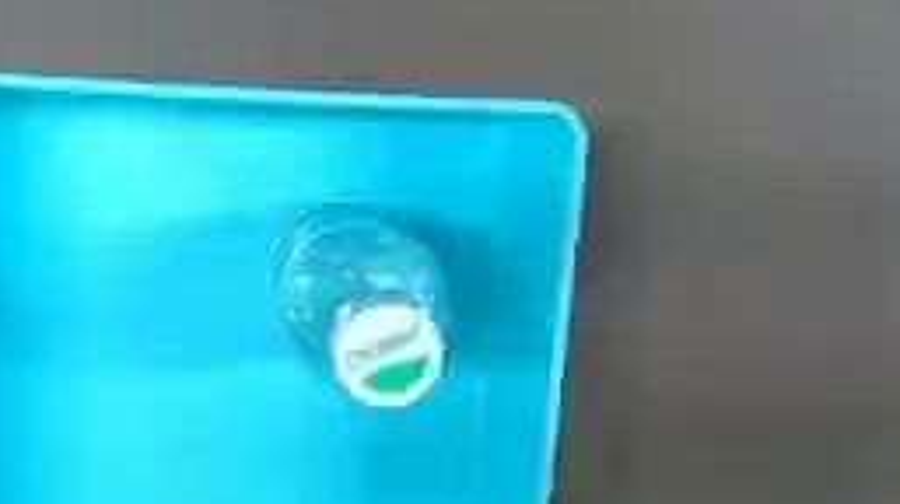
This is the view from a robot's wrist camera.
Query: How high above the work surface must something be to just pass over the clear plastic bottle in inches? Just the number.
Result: 6.8
